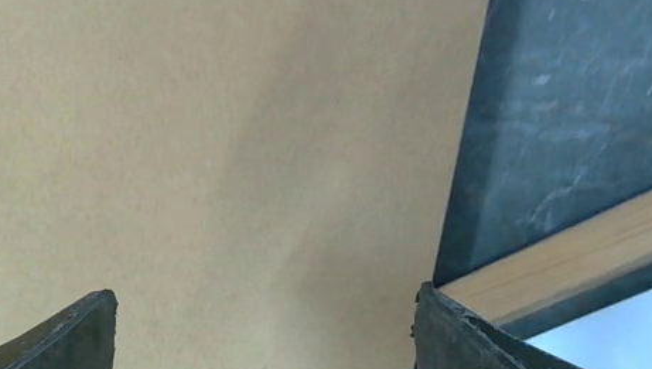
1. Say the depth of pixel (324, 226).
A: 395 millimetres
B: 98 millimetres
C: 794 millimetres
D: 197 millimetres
D
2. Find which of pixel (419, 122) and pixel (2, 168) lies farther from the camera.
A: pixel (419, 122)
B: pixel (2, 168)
B
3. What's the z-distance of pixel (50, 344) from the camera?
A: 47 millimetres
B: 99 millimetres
B
